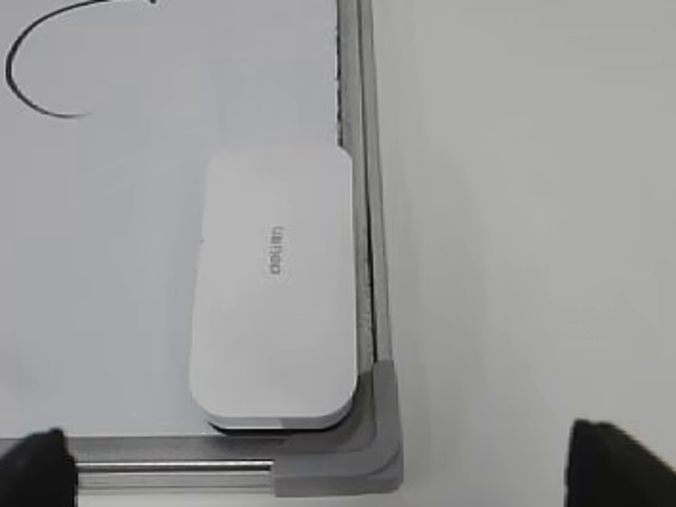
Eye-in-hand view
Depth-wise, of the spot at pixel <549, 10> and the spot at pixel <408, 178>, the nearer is the spot at pixel <408, 178>.
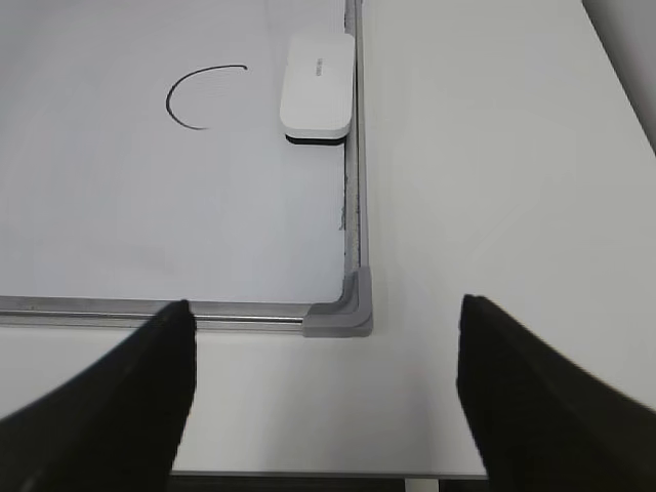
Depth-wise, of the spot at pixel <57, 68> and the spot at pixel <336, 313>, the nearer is the spot at pixel <336, 313>.
